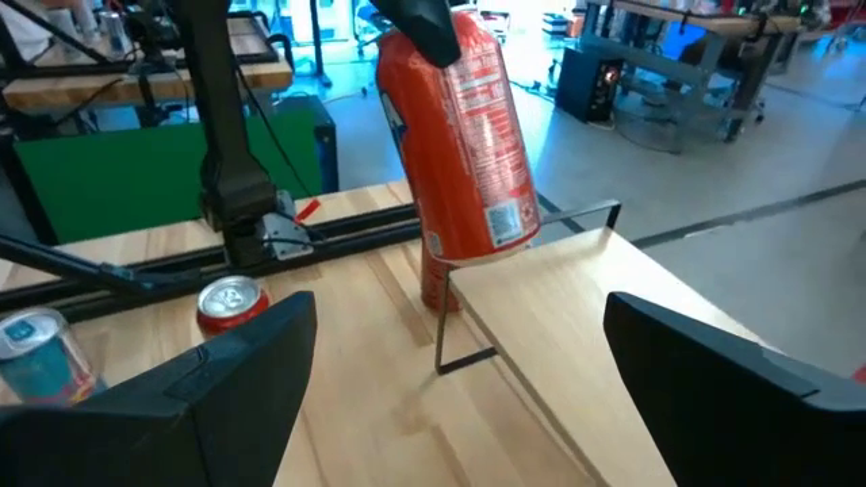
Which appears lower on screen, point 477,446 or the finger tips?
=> point 477,446
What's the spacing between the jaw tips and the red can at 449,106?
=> 12.1 cm
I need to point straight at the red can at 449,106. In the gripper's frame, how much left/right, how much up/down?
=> left 0.2 cm and up 4.2 cm
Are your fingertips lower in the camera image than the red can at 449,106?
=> yes
